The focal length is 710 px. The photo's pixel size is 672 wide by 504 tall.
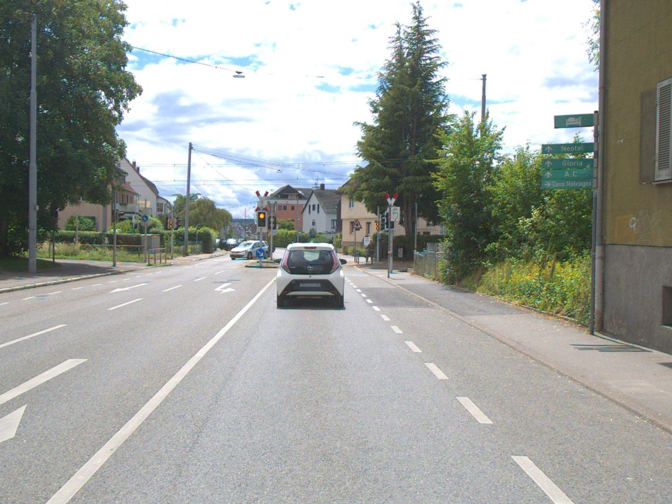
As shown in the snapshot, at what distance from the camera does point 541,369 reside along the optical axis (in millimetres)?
8961

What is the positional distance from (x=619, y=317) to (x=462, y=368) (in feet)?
12.8

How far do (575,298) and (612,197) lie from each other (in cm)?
275

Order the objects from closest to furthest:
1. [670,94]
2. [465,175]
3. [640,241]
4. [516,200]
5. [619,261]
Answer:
[670,94] → [640,241] → [619,261] → [516,200] → [465,175]

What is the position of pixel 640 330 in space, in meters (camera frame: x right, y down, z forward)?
(4.49, 1.11, 10.54)

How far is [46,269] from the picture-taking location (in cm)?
3220

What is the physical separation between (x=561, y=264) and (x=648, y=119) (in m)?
6.67

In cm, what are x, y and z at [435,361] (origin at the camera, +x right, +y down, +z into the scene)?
(129, 136, 924)

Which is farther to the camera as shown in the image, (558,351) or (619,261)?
(619,261)

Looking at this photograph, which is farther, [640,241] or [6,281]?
[6,281]

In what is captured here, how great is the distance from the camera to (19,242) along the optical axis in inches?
1432

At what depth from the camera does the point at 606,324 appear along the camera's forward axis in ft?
38.3

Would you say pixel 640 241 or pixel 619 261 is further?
pixel 619 261

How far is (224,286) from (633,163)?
15.5 m

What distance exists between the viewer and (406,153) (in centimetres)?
5239

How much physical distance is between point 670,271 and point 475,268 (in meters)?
15.4

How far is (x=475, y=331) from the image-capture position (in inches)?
488

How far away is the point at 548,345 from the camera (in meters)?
10.6

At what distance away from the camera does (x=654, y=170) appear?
33.4ft

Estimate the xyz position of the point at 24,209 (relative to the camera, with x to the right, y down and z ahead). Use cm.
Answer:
(-1385, -181, 3104)

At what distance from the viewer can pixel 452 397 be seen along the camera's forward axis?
7091 mm

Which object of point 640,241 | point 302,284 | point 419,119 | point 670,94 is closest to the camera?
point 670,94

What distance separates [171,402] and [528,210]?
15.3m
